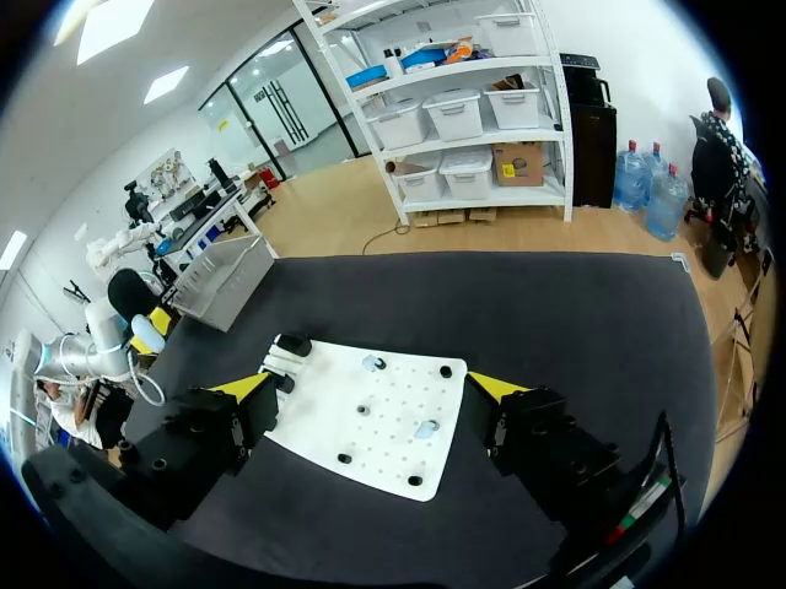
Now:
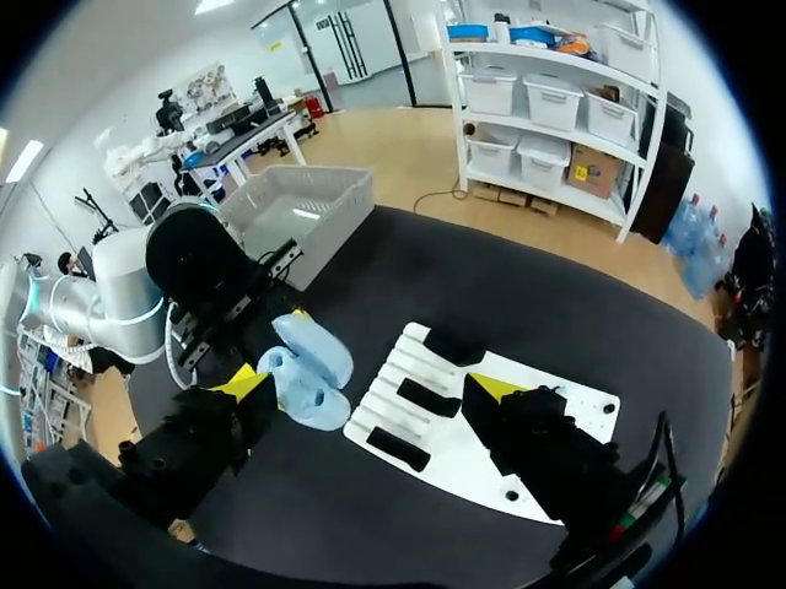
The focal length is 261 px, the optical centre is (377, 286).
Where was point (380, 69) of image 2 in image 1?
[323, 128]
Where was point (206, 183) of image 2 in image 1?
[181, 267]
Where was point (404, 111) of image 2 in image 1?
[349, 163]
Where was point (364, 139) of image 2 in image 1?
[315, 200]
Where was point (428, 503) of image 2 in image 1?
[288, 467]
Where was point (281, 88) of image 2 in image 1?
[237, 165]
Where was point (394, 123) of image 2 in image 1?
[342, 177]
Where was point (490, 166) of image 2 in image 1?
[422, 194]
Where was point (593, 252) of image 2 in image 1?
[540, 241]
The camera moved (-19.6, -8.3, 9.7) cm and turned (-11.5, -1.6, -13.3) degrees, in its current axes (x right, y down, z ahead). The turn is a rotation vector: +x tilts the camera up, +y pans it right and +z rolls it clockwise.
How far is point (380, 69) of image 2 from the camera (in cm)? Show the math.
Match in image 1: (323, 128)
Lens distortion: too large to triangulate
Depth by eye ≈ 271.0 cm
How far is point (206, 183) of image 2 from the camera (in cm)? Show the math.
Match in image 1: (181, 267)
Lens distortion: too large to triangulate
Depth by eye ≈ 243.1 cm
